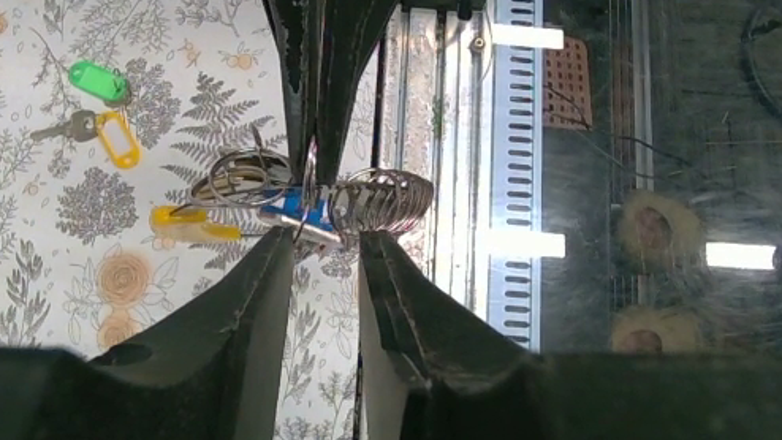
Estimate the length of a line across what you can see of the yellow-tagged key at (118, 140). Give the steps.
Real size ≈ 5.0 cm
Edges: (103, 112), (132, 166)
Size in pixels = sqrt((132 - 103)^2 + (166 - 112)^2) = 61 px
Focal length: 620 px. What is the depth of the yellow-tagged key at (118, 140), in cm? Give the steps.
Distance from the camera = focal length * real size / size in pixels = 620 * 5.0 / 61 = 50.8 cm
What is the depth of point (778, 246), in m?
0.477
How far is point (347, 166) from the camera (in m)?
0.485
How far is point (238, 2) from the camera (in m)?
0.512
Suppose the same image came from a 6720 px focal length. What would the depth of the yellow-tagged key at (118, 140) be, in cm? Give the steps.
Distance from the camera = focal length * real size / size in pixels = 6720 * 5.0 / 61 = 550.8 cm
